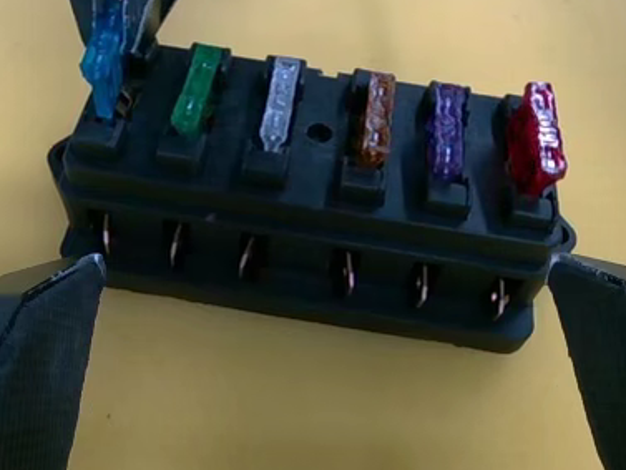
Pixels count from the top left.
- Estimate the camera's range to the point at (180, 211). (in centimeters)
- approx. 11.8 centimeters
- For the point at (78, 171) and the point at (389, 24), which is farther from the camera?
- the point at (389, 24)
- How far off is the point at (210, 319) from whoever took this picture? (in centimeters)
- approx. 13.1 centimeters
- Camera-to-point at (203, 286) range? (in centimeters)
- approx. 12.6 centimeters
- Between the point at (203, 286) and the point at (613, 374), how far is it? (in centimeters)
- approx. 7.3 centimeters
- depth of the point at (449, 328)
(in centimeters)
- approx. 12.8 centimeters
